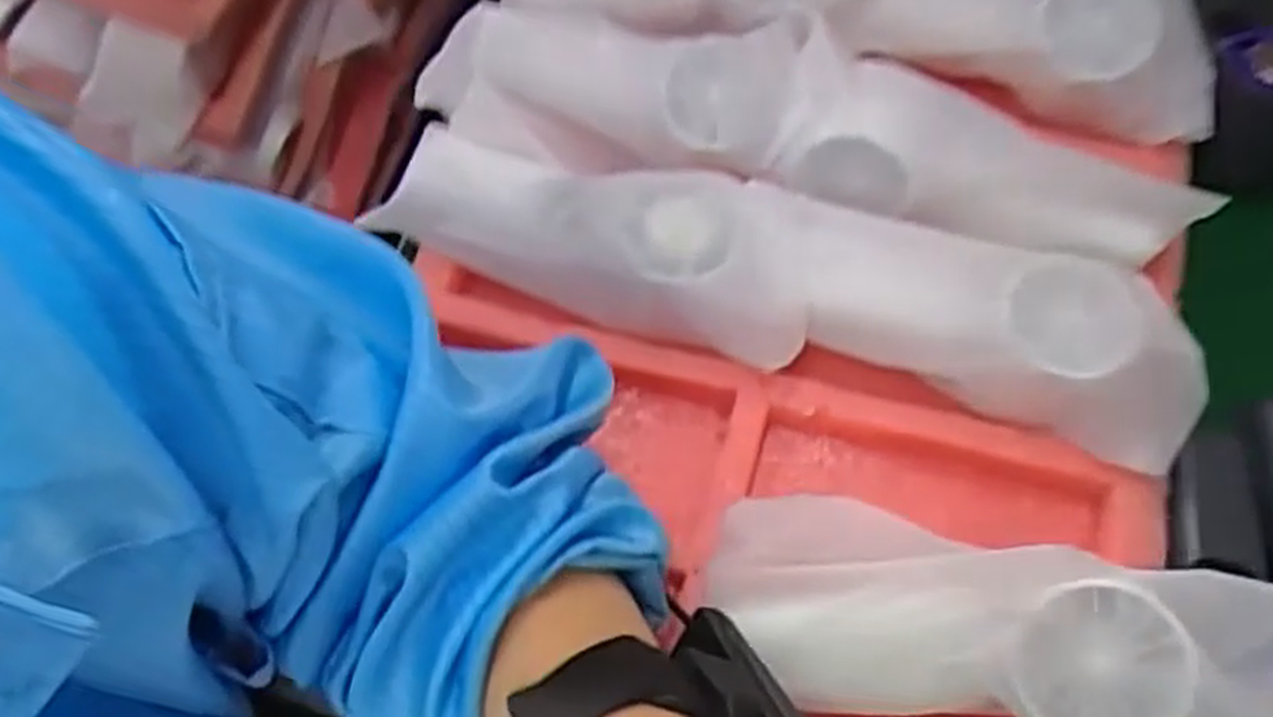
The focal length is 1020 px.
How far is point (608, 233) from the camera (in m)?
0.430
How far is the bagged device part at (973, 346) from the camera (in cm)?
41.6
